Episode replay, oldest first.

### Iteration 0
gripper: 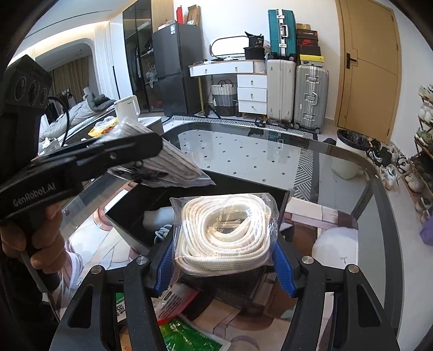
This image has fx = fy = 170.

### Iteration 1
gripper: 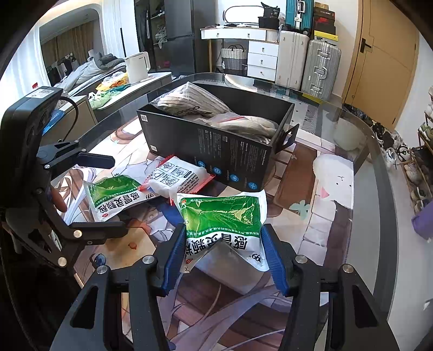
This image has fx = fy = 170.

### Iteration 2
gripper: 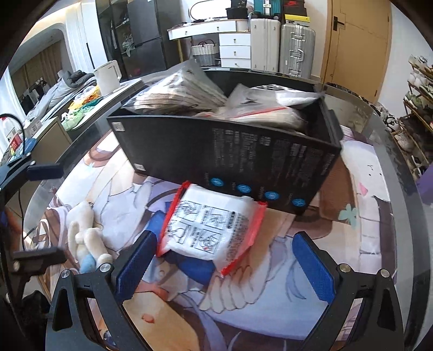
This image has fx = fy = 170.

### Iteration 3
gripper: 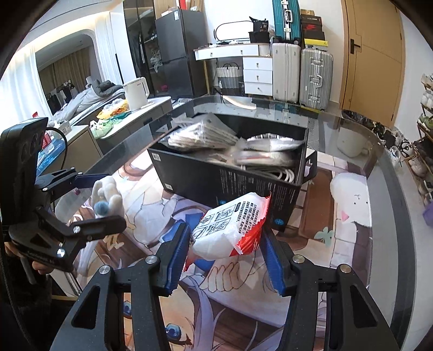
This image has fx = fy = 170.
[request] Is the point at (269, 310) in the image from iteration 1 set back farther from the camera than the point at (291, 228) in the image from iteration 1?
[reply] No.
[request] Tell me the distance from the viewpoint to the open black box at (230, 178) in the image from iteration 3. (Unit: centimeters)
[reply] 15 centimeters.
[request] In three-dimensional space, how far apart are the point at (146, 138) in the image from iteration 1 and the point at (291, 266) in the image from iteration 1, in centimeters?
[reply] 23 centimeters.
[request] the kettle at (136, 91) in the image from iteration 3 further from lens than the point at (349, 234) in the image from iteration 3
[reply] Yes.
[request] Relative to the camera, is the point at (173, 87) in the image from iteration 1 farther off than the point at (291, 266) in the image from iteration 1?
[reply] Yes.
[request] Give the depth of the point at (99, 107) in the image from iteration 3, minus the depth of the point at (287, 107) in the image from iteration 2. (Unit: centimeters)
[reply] 108 centimeters.
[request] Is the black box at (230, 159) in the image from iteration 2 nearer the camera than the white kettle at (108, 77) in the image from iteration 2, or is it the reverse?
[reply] The black box.
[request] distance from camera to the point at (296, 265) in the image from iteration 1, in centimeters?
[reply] 7 centimeters.
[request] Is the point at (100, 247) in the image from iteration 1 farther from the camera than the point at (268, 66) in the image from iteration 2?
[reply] No.
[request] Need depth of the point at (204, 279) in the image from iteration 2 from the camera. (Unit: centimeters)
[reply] 10 centimeters.
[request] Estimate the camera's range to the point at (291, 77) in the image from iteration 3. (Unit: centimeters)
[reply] 137 centimeters.
